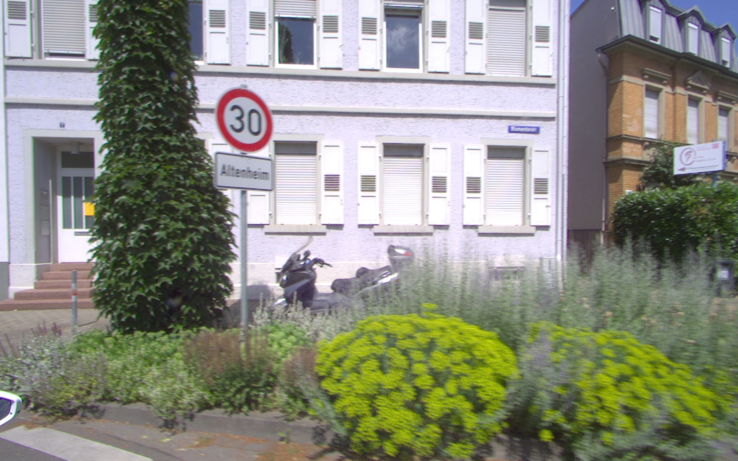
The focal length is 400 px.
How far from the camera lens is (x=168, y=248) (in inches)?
164

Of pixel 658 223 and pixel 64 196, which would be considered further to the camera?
pixel 658 223

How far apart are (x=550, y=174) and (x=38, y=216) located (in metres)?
11.8

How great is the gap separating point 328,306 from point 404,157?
4725mm

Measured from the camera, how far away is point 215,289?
4830 mm

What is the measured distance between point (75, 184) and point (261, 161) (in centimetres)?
837

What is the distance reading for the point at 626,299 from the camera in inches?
156

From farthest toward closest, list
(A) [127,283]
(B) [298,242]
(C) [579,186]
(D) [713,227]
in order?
(C) [579,186] → (D) [713,227] → (B) [298,242] → (A) [127,283]

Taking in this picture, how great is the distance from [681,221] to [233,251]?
11.9 m

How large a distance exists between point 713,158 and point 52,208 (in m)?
17.0

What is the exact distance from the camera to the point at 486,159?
31.9ft

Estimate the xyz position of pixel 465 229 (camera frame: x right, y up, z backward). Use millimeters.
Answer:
(2342, 30, -9684)

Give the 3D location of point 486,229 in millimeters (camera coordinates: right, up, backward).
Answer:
(2854, 31, -9677)

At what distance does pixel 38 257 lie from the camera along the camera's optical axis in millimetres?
8981

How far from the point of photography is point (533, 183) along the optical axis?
9742mm

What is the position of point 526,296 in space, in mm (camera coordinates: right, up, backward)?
(1383, -554, -3476)

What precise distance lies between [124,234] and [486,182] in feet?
25.8

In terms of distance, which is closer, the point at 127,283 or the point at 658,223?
the point at 127,283

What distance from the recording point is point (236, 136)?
378 cm

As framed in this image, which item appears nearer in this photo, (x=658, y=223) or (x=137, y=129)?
(x=137, y=129)

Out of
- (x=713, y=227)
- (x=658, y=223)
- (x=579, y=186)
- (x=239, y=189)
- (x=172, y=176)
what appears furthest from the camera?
(x=579, y=186)

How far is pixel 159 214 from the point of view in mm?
4161

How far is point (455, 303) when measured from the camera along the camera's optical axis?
4.04 m
